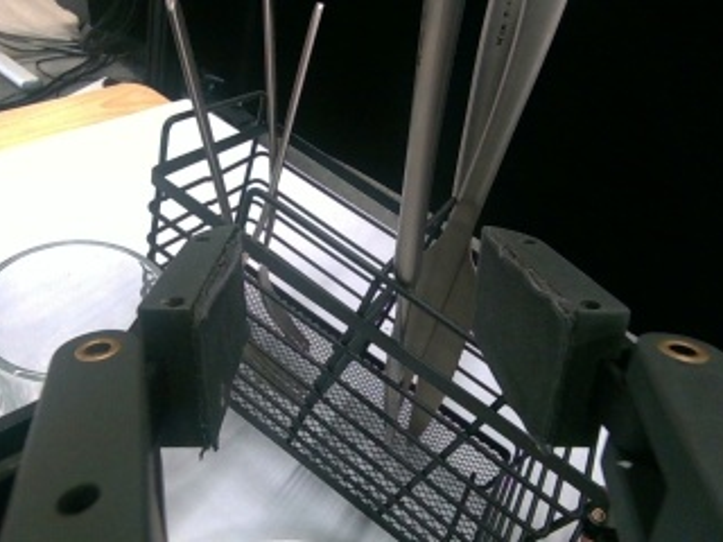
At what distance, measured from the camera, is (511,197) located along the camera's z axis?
3.318 ft

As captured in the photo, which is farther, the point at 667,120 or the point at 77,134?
the point at 667,120

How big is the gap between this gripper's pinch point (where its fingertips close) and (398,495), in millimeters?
146

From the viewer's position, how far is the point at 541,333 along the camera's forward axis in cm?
8.6

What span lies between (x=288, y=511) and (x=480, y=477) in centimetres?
11.0

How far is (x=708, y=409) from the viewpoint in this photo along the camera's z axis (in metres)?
0.06

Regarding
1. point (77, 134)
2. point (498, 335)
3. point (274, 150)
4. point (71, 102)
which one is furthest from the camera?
point (71, 102)

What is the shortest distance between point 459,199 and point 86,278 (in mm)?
157

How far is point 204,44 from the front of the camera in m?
1.46

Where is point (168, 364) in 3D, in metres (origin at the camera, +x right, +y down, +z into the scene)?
(-0.031, 0.015, 0.076)

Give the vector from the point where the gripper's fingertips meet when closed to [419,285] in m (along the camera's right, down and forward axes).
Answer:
(0.028, 0.012, 0.117)

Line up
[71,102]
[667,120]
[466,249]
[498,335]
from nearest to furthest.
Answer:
1. [498,335]
2. [466,249]
3. [71,102]
4. [667,120]

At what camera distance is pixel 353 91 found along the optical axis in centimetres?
107.6

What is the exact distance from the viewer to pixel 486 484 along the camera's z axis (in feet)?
0.89

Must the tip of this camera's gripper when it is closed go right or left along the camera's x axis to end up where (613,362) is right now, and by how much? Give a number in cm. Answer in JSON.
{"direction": "right", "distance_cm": 4.2}

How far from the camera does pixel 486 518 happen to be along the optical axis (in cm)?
24.7

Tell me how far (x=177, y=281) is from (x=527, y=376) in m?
0.07

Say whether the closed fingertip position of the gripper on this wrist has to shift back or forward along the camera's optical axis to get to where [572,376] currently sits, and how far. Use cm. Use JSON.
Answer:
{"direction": "back", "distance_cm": 2.7}

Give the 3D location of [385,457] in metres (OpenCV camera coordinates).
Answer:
(0.013, 0.103, 0.272)

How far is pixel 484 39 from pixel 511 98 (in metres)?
0.03

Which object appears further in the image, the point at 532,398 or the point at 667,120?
the point at 667,120

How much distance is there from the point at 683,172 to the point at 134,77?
5.434ft

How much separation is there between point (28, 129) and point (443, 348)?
40.8 cm

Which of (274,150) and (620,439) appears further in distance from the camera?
(274,150)

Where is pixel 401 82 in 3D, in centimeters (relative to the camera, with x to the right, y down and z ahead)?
(7.9, -38.8, 101.2)

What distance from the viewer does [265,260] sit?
0.587 feet

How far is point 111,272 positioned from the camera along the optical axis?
0.19 meters
